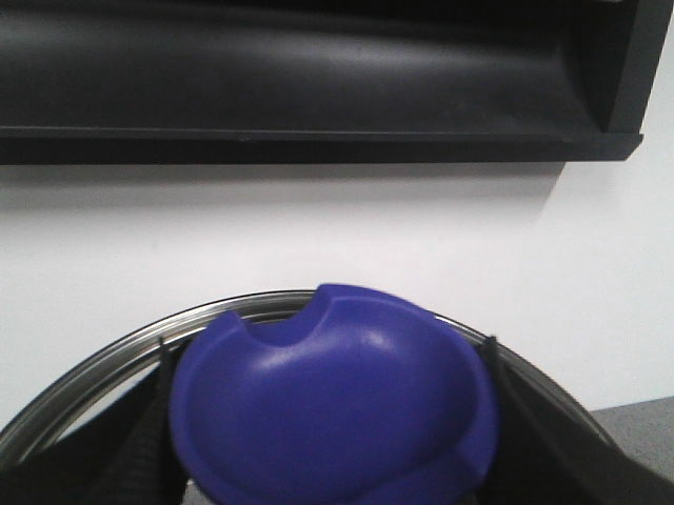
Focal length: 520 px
Depth estimate for the dark hood at (x=316, y=85), please.

352 mm.

Depth estimate for point (x=489, y=36), please.

398 mm.

Depth estimate for the blue lid knob at (x=337, y=410), please.

95 mm.

Depth estimate for point (x=646, y=371), please.

601 mm.

Depth estimate for point (x=563, y=360), please.

558 mm.

